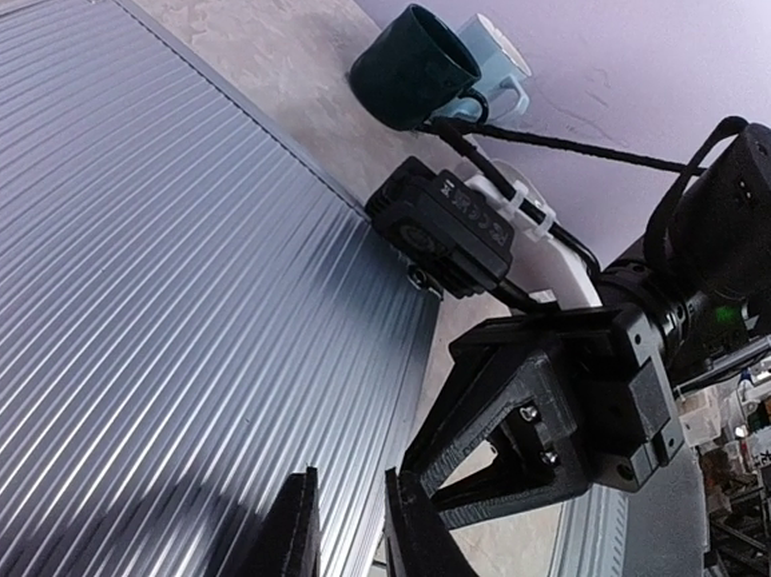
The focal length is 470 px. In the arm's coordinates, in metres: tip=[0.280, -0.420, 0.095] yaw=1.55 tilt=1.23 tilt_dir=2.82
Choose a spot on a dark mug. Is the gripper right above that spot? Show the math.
Dark mug: at (416, 68)
Going straight down, the gripper lands at: (258, 507)
Offset right in the picture ≈ 0.098 m
Offset up in the picture ≈ 0.319 m
Picture right, in the arm's axes = (cos(yaw), sin(yaw)) = (cos(1.55), sin(1.55)) = (0.021, 1.000)
Picture up, in the arm's axes = (-sin(yaw), cos(yaw)) = (-1.000, 0.021)
Move = offset right · picture right + offset up · picture up = 0.098 · (0.021, 1.000) + 0.319 · (-1.000, 0.021) = (-0.317, 0.105) m
Target = tip + move = (0.280, -0.420) + (-0.317, 0.105) = (-0.037, -0.315) m
Distance to move = √((-0.317)² + 0.105²) = 0.334 m
Lined up (within 0.02 m)? 0.334 ≥ 0.02, so no
